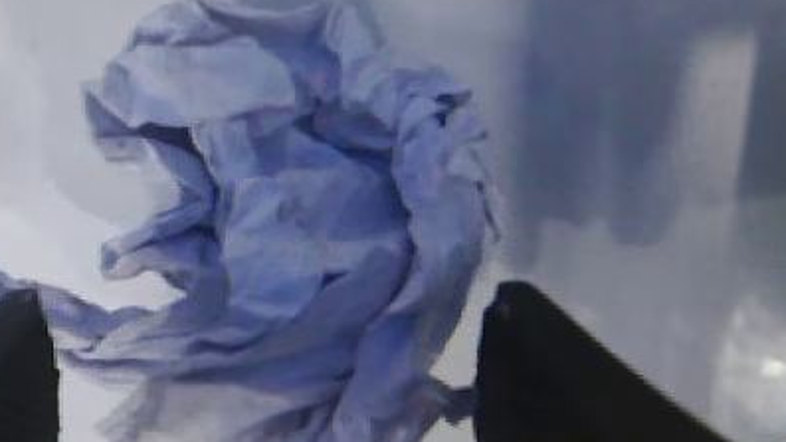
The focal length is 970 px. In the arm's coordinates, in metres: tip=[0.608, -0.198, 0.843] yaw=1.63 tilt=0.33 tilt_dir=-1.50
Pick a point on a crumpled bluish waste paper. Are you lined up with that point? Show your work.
Crumpled bluish waste paper: at (294, 256)
Going straight down, the gripper lands at: (257, 313)
Offset right in the picture ≈ 0.005 m
Offset up in the picture ≈ 0.010 m
Picture right, in the arm's axes = (cos(yaw), sin(yaw)) = (cos(1.63), sin(1.63)) = (-0.059, 0.998)
Picture up, in the arm's axes = (-sin(yaw), cos(yaw)) = (-0.998, -0.059)
Move = offset right × picture right + offset up × picture up = 0.005 × (-0.059, 0.998) + 0.010 × (-0.998, -0.059) = (-0.010, 0.004) m
New position = tip + move = (0.608, -0.198) + (-0.010, 0.004) = (0.598, -0.194) m
Distance to move = √((-0.010)² + 0.004²) = 0.011 m
Lined up (within 0.02 m)? 0.011 < 0.02, so yes
